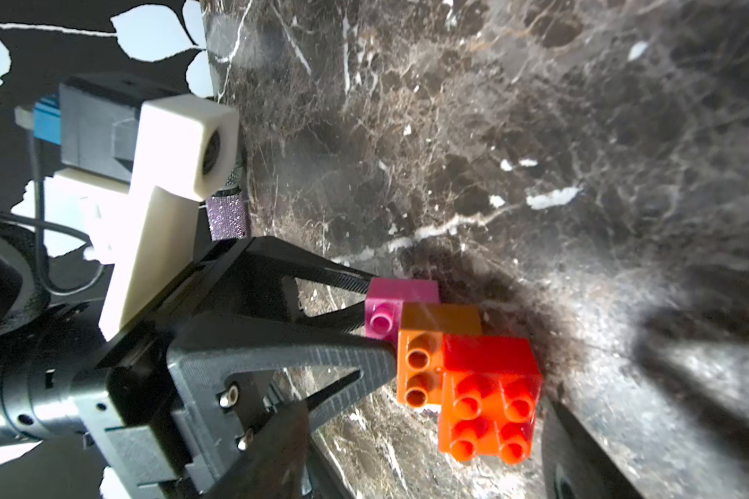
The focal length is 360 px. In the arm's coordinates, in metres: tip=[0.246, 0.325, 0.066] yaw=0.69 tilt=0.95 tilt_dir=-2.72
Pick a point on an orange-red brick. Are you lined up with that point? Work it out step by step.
Orange-red brick: at (488, 394)
Spot straight below the gripper: (504, 364)
Gap right in the picture ≈ -0.002 m
Gap up in the picture ≈ -0.009 m
Picture right, in the arm's axes = (cos(yaw), sin(yaw)) = (cos(0.69), sin(0.69)) = (0.771, 0.637)
Picture up, in the arm's axes = (-sin(yaw), cos(yaw)) = (-0.637, 0.771)
Move = gap right * picture right + gap up * picture up = -0.002 * (0.771, 0.637) + (-0.009) * (-0.637, 0.771) = (0.004, -0.008) m
Target = tip + move = (0.246, 0.325) + (0.004, -0.008) = (0.250, 0.317) m
Distance to move = sqrt(0.004^2 + (-0.008)^2) = 0.009 m
Lined up (within 0.02 m)? 0.009 < 0.02, so yes
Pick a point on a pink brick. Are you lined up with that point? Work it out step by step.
Pink brick: at (402, 293)
Spot straight below the gripper: (504, 364)
Gap right in the picture ≈ -0.054 m
Gap up in the picture ≈ 0.002 m
Picture right, in the arm's axes = (cos(yaw), sin(yaw)) = (cos(0.69), sin(0.69)) = (0.771, 0.637)
Picture up, in the arm's axes = (-sin(yaw), cos(yaw)) = (-0.637, 0.771)
Move = gap right * picture right + gap up * picture up = -0.054 * (0.771, 0.637) + 0.002 * (-0.637, 0.771) = (-0.043, -0.033) m
Target = tip + move = (0.246, 0.325) + (-0.043, -0.033) = (0.203, 0.292) m
Distance to move = sqrt((-0.043)^2 + (-0.033)^2) = 0.054 m
Lined up (within 0.02 m)? 0.054 >= 0.02, so no
